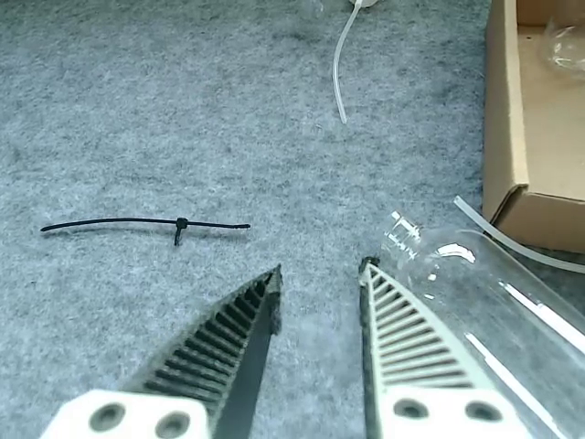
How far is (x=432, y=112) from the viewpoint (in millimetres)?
223

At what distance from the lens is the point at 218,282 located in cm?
19.0

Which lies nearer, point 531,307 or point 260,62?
point 531,307

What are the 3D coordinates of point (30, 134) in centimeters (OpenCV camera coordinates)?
(-15.9, -5.1, 25.0)

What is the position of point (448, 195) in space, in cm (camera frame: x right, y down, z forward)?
(7.4, -1.1, 19.8)

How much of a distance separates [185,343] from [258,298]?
0.029m

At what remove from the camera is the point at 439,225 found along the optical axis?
7.51 inches

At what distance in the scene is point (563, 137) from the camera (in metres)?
0.204

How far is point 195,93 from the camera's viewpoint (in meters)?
0.252

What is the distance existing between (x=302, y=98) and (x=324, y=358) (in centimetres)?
14.6

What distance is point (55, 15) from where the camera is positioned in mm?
310

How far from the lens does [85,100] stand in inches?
10.24

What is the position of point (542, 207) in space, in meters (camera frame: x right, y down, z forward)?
(0.095, -0.005, 0.158)

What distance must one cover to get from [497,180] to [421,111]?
7.0cm

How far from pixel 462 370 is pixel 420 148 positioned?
14.6 cm

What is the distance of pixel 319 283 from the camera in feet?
0.603

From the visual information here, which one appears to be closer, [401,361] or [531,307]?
[401,361]

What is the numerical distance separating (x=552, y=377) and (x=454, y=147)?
112 millimetres

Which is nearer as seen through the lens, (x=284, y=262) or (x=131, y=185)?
(x=284, y=262)

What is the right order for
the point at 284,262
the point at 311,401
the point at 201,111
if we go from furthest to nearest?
the point at 201,111
the point at 284,262
the point at 311,401

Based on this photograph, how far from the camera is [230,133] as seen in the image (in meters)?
0.233

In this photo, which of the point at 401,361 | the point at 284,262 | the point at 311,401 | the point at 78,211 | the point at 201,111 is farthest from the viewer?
the point at 201,111

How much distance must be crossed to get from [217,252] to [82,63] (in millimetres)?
179
